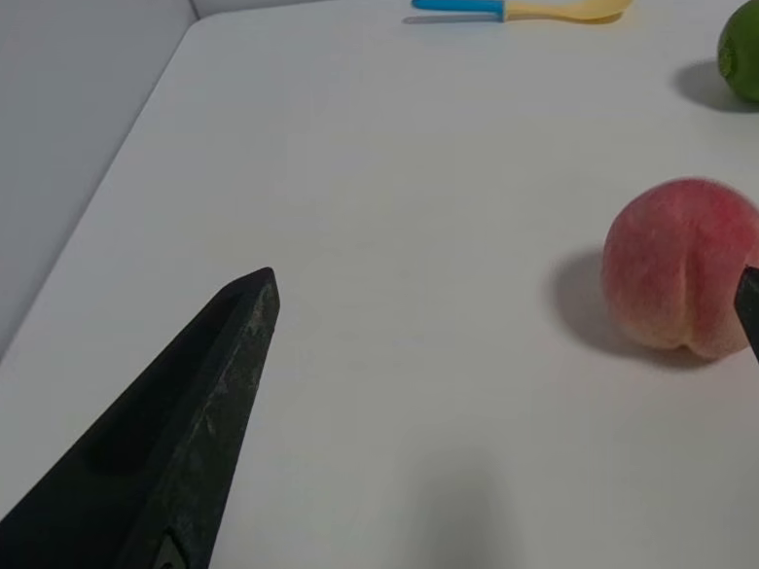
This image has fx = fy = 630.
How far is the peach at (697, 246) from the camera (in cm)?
25.5
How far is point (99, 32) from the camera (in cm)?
41.9
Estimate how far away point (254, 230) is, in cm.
36.3
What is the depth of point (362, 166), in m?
0.392
